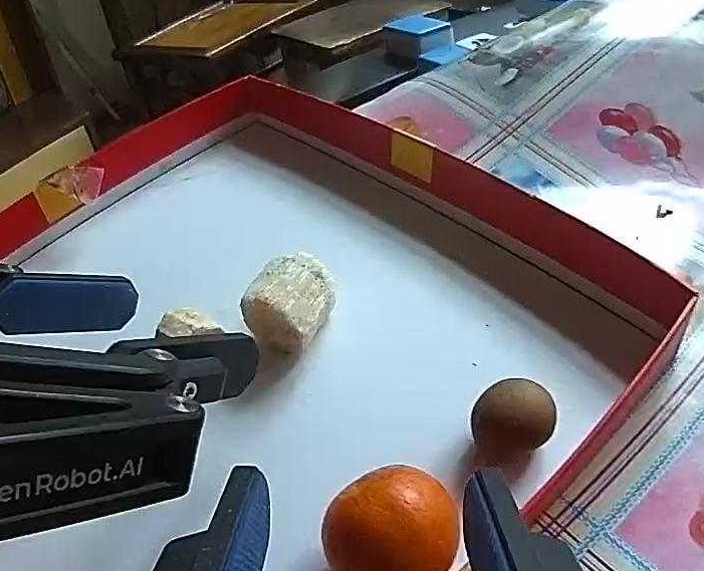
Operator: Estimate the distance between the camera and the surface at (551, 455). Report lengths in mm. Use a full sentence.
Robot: From the viewpoint of this photo, the surface at (551, 455) is 176 mm away.
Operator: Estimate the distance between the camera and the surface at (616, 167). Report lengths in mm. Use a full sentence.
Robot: From the viewpoint of this photo, the surface at (616, 167) is 285 mm away.
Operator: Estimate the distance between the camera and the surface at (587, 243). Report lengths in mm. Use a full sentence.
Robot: From the viewpoint of this photo, the surface at (587, 243) is 211 mm away.
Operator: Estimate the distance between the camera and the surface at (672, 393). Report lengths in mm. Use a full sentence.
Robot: From the viewpoint of this photo, the surface at (672, 393) is 189 mm away.
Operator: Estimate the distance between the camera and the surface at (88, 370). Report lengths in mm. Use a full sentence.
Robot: From the viewpoint of this photo, the surface at (88, 370) is 116 mm away.
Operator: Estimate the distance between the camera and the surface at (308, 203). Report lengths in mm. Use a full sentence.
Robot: From the viewpoint of this photo, the surface at (308, 203) is 283 mm away.
